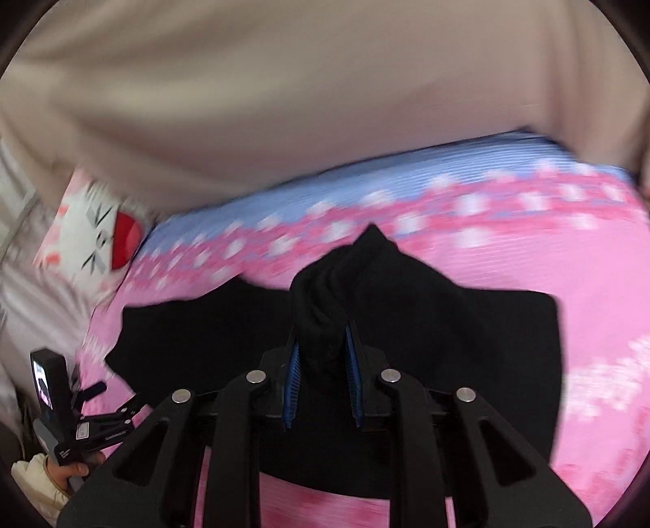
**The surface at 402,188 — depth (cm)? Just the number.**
34.0

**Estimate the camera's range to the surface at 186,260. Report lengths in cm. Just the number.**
46.9

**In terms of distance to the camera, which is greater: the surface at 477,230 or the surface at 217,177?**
surface at 217,177

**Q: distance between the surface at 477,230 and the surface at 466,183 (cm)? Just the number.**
8.5

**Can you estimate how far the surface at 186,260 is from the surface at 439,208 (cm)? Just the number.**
47.8

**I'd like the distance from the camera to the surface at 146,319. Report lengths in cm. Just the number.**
36.9

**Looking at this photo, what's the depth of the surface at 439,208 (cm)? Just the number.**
29.7

